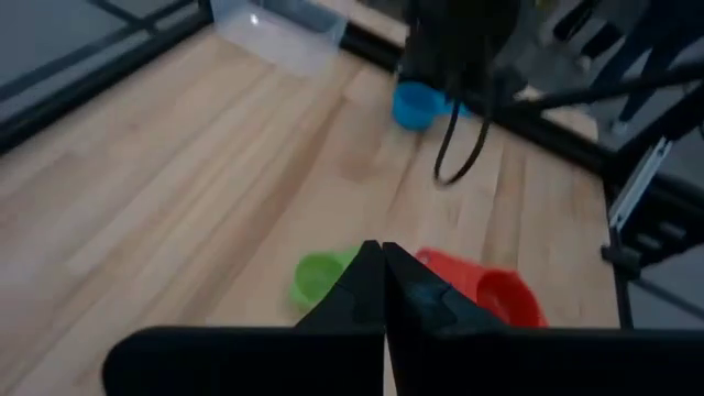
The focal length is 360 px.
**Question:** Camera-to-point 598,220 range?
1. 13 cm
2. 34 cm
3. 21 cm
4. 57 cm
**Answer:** 4. 57 cm

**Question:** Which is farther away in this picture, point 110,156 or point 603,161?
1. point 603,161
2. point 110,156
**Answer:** 1. point 603,161

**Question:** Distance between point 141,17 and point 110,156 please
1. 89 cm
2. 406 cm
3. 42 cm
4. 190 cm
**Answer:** 4. 190 cm

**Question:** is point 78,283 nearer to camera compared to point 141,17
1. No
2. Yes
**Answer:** 2. Yes

